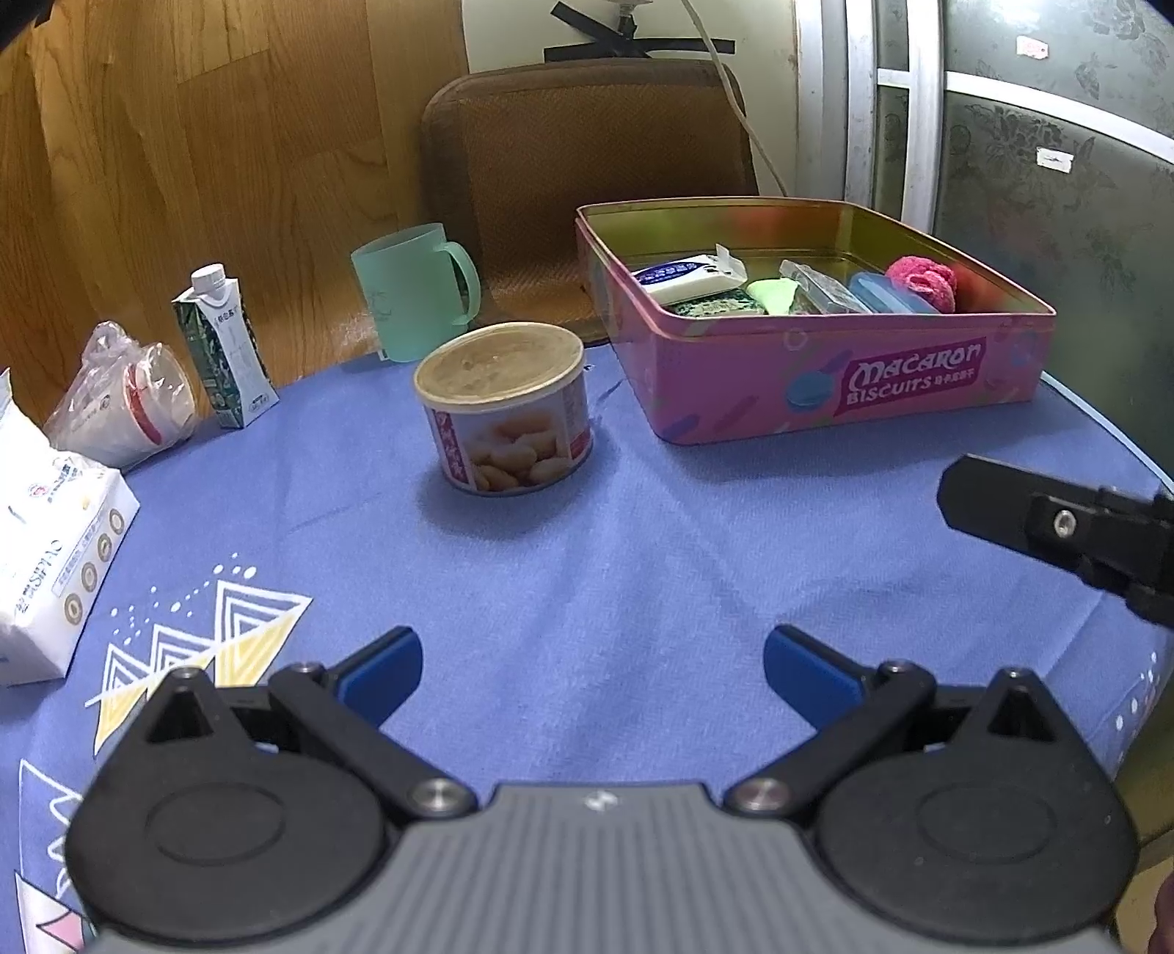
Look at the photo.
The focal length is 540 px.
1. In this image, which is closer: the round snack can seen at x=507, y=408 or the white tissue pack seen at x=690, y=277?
round snack can
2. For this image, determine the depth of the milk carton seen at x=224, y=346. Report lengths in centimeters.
31.9
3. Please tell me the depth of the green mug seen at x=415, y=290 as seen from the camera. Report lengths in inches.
14.5
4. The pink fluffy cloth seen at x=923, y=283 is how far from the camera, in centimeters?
34.5
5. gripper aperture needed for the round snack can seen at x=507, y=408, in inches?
2.9
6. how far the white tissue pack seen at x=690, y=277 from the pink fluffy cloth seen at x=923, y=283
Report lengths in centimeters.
18.9
